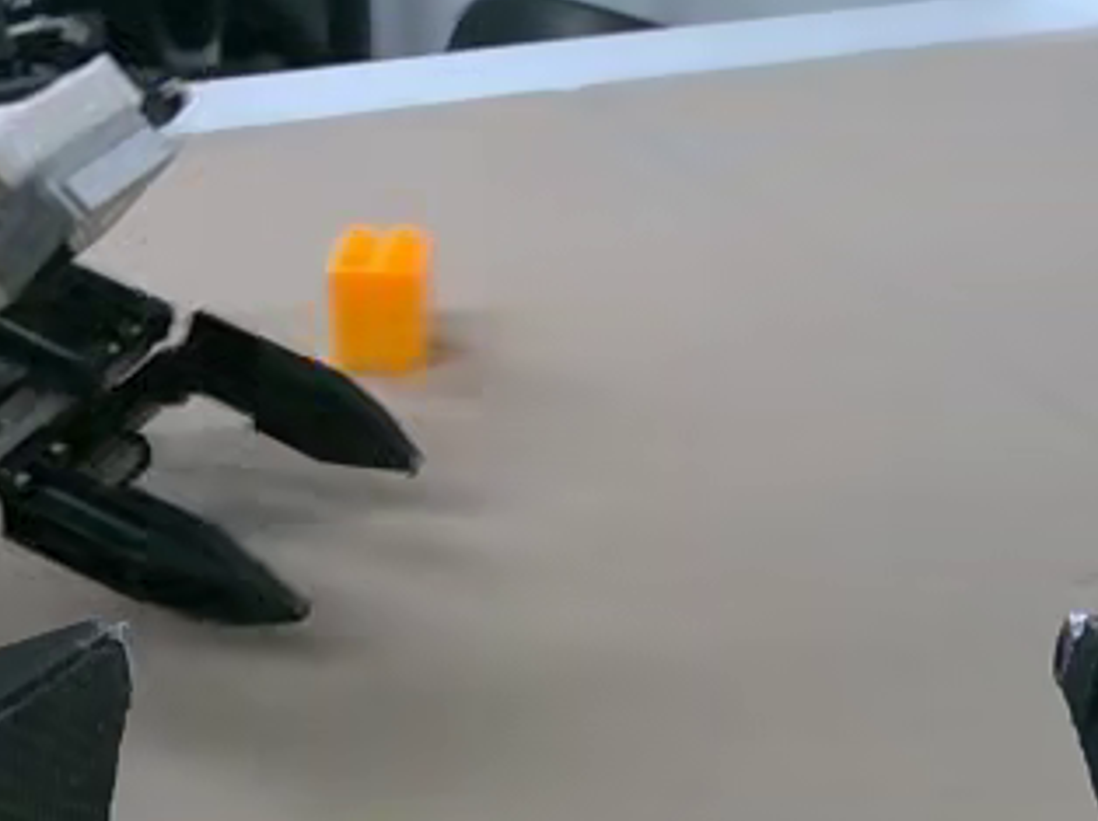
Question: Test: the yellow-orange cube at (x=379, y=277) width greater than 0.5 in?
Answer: Yes

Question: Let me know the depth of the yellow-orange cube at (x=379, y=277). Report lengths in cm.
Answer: 45.0 cm

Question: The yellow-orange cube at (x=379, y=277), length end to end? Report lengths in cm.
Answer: 4.7 cm

